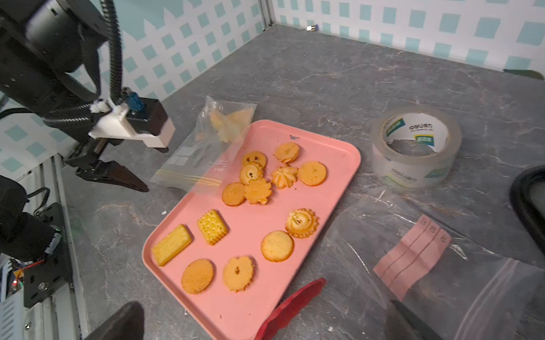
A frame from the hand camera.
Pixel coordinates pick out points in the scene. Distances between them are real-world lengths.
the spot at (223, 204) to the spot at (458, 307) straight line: 31 centimeters
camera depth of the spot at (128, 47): 64 centimeters
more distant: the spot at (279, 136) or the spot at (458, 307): the spot at (279, 136)
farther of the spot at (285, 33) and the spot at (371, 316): the spot at (285, 33)
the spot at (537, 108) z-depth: 36 centimeters
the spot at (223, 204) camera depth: 39 centimeters
